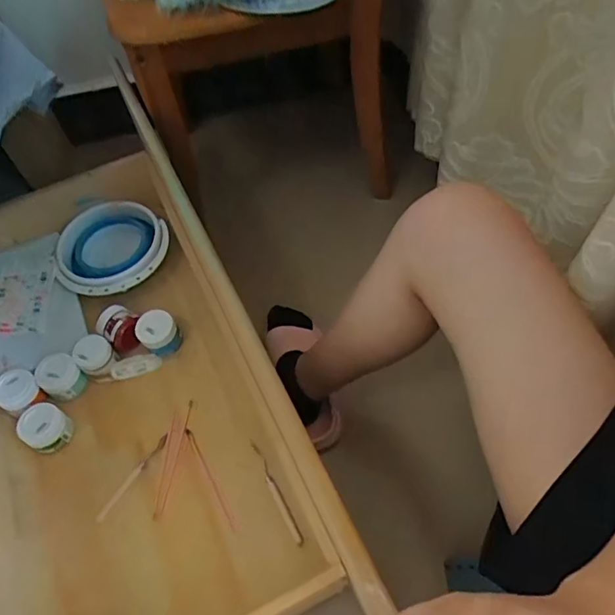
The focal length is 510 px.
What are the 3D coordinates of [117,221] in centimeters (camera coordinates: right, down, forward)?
(-33.9, -15.4, 90.4)

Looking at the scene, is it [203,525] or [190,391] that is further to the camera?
[190,391]

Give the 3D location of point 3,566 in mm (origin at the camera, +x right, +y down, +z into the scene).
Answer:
(-380, 324, 633)

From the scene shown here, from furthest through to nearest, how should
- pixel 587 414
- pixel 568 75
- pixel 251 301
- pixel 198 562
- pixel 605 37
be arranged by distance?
pixel 251 301, pixel 198 562, pixel 568 75, pixel 605 37, pixel 587 414

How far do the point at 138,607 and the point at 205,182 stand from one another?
2.777 ft

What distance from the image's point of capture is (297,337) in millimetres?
843

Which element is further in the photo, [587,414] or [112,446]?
[112,446]

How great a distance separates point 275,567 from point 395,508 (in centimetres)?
20.6

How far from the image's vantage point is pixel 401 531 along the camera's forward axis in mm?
760

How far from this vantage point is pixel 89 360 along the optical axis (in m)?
0.780

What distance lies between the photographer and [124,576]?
2.201 feet

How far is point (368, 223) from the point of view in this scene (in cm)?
128.5

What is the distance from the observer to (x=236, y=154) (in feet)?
4.237

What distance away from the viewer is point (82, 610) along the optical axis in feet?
2.152

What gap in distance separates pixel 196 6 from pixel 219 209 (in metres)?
0.622

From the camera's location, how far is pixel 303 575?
2.170 feet

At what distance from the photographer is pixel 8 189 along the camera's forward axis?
3.340 ft

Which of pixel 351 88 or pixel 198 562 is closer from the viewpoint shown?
pixel 198 562

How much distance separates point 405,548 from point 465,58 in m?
0.697

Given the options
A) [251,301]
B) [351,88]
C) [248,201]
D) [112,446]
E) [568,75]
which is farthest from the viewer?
[251,301]

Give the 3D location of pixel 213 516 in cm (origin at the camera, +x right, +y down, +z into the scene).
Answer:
(-12.9, 28.8, 69.8)

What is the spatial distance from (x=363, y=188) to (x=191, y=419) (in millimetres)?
753

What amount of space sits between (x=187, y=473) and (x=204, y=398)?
0.113m
